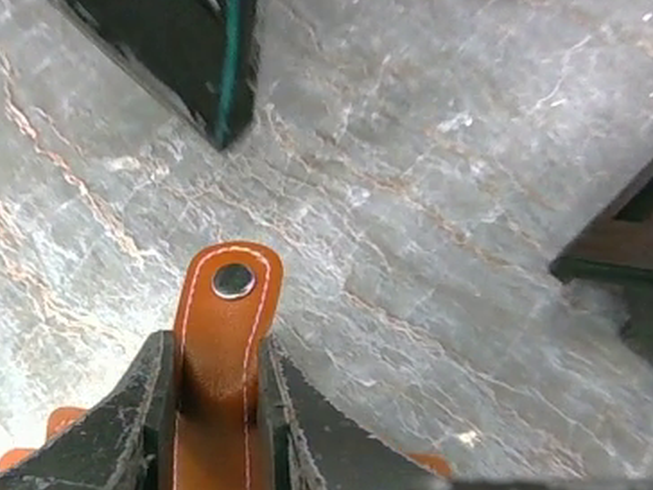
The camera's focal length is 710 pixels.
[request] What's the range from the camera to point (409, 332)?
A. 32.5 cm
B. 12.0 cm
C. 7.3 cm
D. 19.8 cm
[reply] D
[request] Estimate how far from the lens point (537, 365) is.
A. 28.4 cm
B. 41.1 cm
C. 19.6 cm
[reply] C
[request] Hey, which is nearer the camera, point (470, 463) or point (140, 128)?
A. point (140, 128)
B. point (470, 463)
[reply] B
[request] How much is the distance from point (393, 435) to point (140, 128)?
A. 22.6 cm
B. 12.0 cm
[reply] B
